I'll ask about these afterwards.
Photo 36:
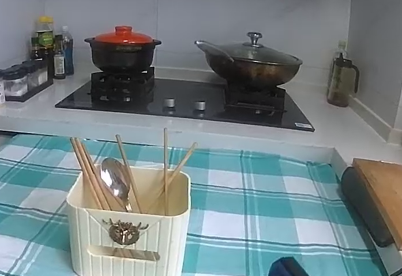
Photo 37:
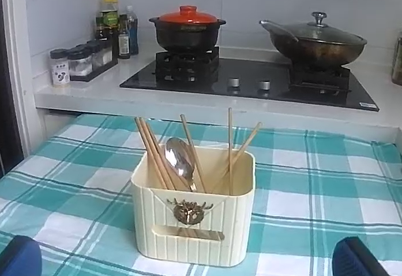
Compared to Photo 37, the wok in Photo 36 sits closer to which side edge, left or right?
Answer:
left
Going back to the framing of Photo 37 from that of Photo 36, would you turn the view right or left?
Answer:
left
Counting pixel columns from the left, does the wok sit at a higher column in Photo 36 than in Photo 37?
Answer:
no
